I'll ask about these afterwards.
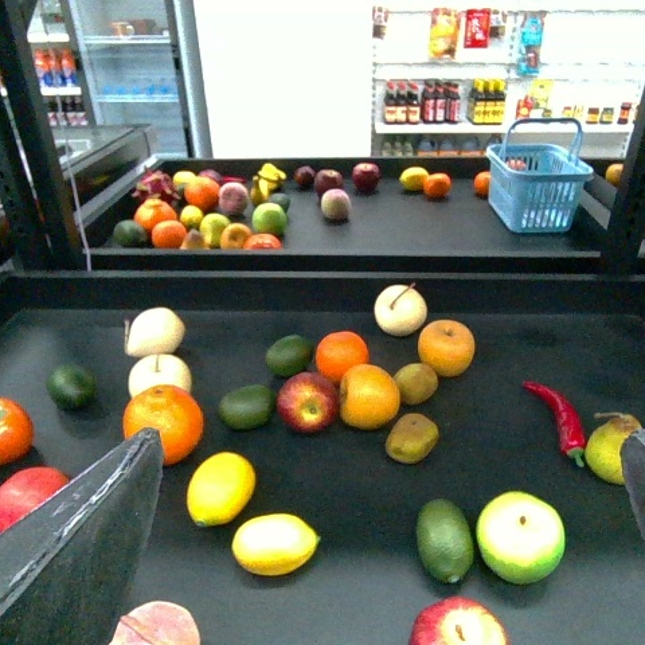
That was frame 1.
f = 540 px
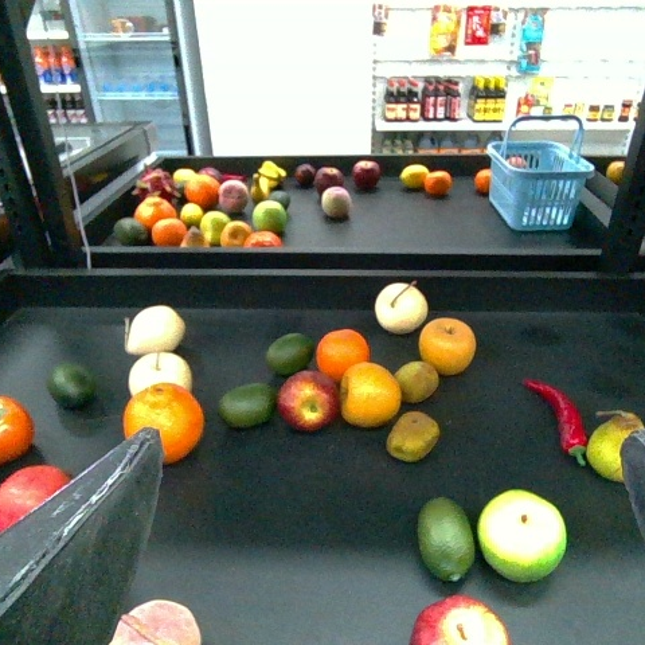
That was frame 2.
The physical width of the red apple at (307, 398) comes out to 3.1 inches.
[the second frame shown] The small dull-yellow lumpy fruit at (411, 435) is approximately 2.2 inches in width.
